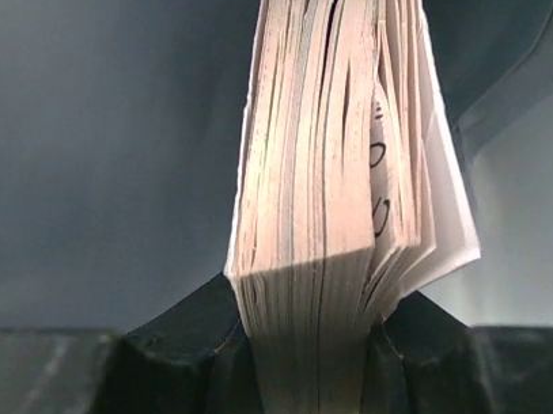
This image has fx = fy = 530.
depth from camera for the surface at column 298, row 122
That's 7.9 cm.
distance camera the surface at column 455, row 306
I'd say 24.6 cm.
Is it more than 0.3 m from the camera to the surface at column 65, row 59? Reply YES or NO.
NO
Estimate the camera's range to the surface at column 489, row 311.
Somewhere near 23.5 cm.
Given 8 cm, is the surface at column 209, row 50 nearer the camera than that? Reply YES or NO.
NO
